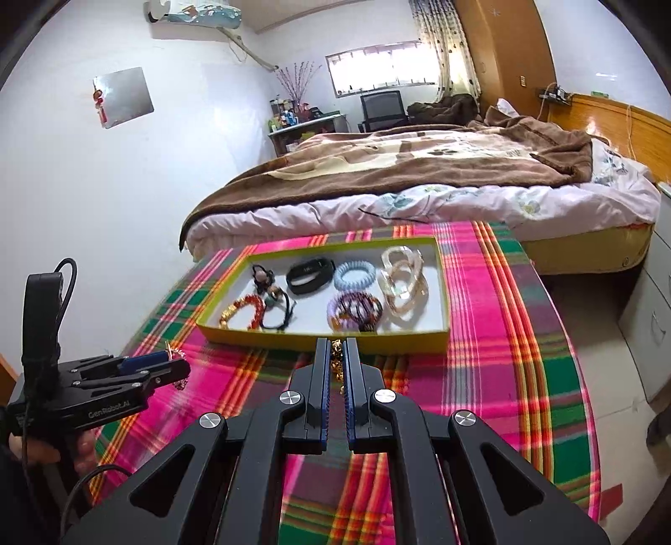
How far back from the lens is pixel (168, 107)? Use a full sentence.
From the viewpoint of this photo, pixel (168, 107) is 120.3cm away.

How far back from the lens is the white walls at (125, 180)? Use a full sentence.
From the viewpoint of this photo, the white walls at (125, 180) is 103.8cm away.

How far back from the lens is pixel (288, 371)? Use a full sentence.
From the viewpoint of this photo, pixel (288, 371) is 24.0cm away.

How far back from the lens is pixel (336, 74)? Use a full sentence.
From the viewpoint of this photo, pixel (336, 74) is 216.8cm away.

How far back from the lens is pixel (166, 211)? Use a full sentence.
From the viewpoint of this photo, pixel (166, 211) is 135.2cm away.

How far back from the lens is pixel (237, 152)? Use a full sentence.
From the viewpoint of this photo, pixel (237, 152) is 195.0cm away.

